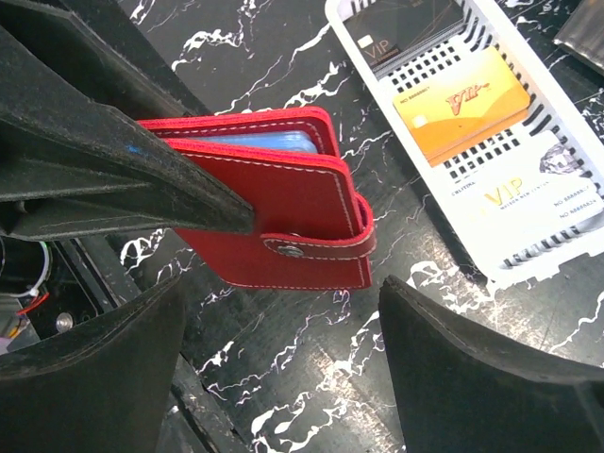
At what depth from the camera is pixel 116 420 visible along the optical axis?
0.281 ft

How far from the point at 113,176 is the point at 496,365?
0.106m

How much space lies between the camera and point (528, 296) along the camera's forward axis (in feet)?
1.004

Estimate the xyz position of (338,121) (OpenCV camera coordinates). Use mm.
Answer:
(32, -94, 367)

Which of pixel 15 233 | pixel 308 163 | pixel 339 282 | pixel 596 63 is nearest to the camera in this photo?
pixel 308 163

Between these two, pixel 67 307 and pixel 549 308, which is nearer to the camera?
pixel 549 308

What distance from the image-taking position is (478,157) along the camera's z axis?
0.328 m

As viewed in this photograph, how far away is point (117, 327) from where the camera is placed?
91 mm

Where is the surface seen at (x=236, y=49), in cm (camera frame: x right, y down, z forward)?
(-6.6, -17.6, 40.6)

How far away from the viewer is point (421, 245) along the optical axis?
331 millimetres

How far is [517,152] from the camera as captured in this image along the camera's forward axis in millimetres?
303

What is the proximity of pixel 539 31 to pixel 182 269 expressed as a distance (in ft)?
1.200

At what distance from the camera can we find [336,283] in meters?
0.176

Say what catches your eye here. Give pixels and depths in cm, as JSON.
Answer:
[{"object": "card holder", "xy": [282, 222], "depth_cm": 13.6}]

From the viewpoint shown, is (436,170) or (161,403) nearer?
(161,403)

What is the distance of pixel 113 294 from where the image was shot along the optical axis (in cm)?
39.2

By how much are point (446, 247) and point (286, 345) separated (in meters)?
0.153

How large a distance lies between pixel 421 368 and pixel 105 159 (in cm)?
9.9
